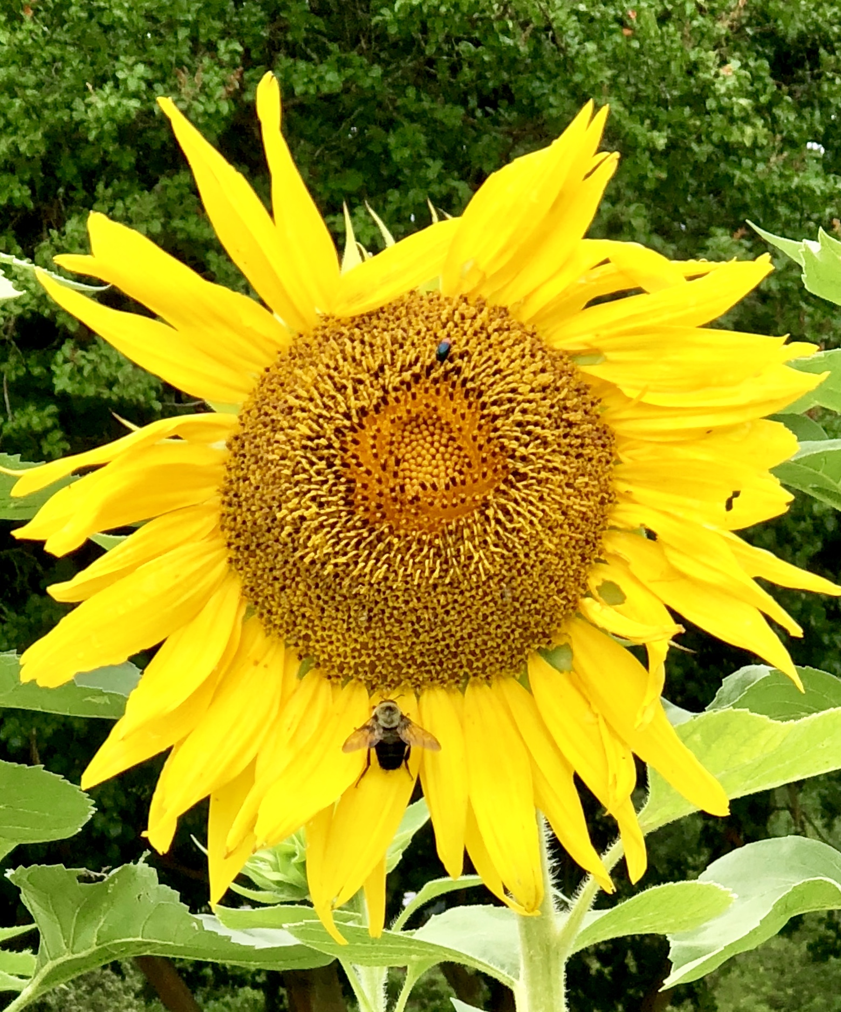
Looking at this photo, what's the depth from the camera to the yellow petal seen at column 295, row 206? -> ~409 mm
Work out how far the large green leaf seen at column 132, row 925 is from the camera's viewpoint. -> ~470 mm
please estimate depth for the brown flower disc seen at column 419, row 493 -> ~444 mm
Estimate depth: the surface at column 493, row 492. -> ~445 mm
